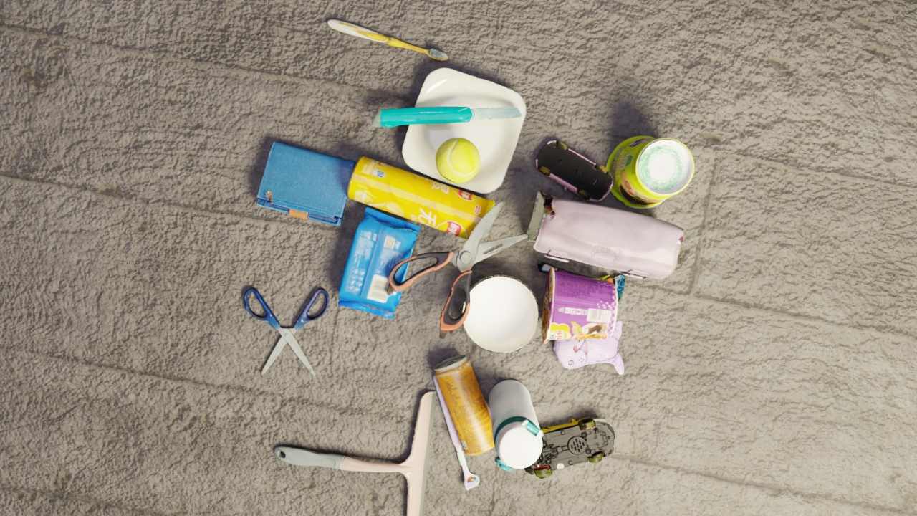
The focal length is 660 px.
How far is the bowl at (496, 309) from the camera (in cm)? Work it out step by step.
Opposite edges: (499, 275), (499, 353)
True size parallel to the image plane ≈ 11.8 cm
Apparent size = 353 − 275 = 78 px
Depth = focal length × true size / apparent size = 660 × 11.8 / 78 = 99.8 cm
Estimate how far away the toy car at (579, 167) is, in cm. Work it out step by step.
Opposite edges: (538, 150), (610, 192)
True size parallel to the image plane ≈ 12.5 cm
Apparent size = √((610 − 538)² + (192 − 150)²) = 83 px
Depth = focal length × true size / apparent size = 660 × 12.5 / 83 = 99.4 cm
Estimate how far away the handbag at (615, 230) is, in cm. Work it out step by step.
Opposite edges: (530, 223), (679, 256)
True size parallel to the image plane ≈ 22.0 cm
Apparent size = √((679 − 530)² + (256 − 223)²) = 153 px
Depth = focal length × true size / apparent size = 660 × 22.0 / 153 = 94.9 cm
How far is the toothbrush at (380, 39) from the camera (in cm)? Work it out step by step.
Opposite edges: (327, 22), (448, 58)
True size parallel to the image plane ≈ 19.2 cm
Apparent size = √((448 − 327)² + (58 − 22)²) = 126 px
Depth = focal length × true size / apparent size = 660 × 19.2 / 126 = 100.6 cm
